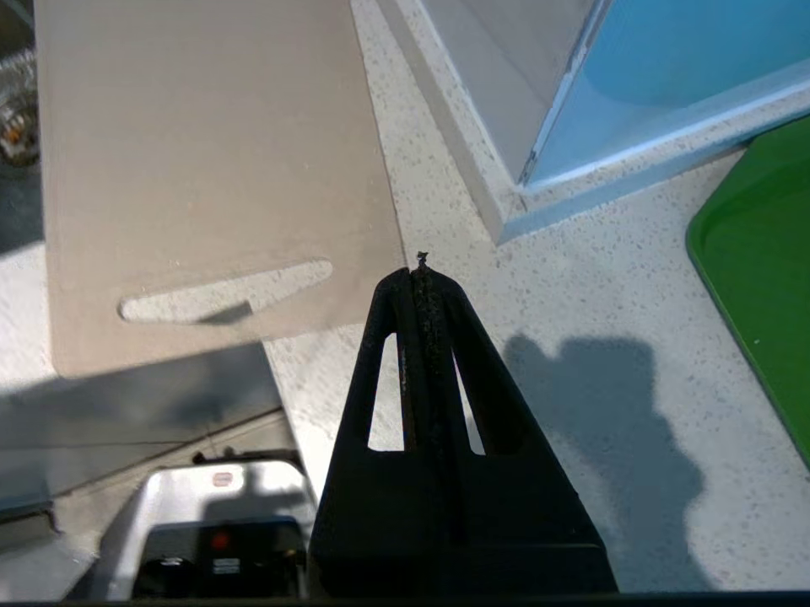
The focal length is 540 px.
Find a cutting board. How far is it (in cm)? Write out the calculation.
Location: (202, 151)
Endpoints: (44, 188), (387, 172)
Size in pixels = √((387 - 44)² + (188 - 172)²) = 343 px
Physical size ≈ 25.7 cm
Depth = focal length · physical size / size in pixels = 540 · 25.7 / 343 = 40.5 cm
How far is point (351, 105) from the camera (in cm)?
39.6
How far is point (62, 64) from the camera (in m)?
0.425
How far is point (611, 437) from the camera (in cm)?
33.6
